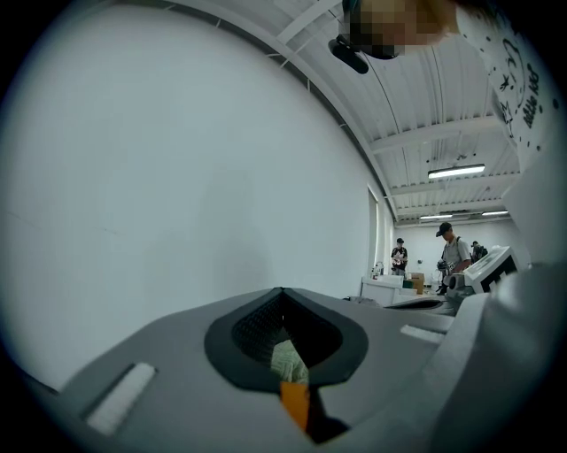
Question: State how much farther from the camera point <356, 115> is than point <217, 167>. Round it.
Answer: 0.8 meters

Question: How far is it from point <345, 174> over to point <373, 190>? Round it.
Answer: 1.8 meters

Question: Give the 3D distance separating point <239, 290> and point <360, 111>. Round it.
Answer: 2.2 meters

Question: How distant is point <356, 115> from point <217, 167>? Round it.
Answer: 1.9 meters

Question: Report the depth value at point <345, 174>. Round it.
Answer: 1.3 meters

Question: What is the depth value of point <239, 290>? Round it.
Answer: 0.5 meters

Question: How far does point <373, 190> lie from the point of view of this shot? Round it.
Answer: 2.5 meters

